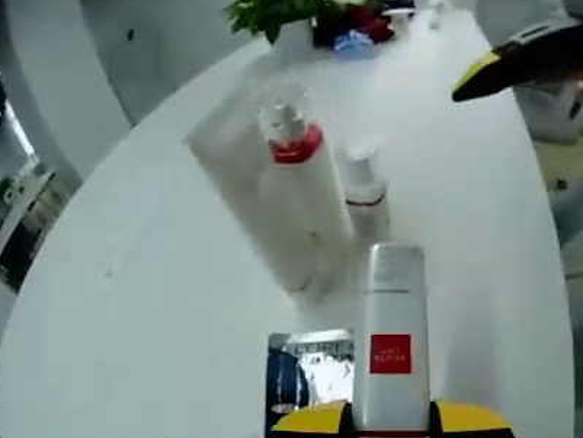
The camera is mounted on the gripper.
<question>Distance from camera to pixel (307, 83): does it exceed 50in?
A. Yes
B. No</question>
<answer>B</answer>
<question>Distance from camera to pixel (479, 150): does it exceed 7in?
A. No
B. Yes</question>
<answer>B</answer>
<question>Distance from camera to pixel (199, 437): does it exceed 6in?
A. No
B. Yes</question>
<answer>B</answer>
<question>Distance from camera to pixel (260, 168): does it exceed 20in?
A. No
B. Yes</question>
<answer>A</answer>
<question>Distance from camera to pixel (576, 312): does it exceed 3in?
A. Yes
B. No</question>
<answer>A</answer>
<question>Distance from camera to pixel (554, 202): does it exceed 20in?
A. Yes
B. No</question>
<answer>B</answer>
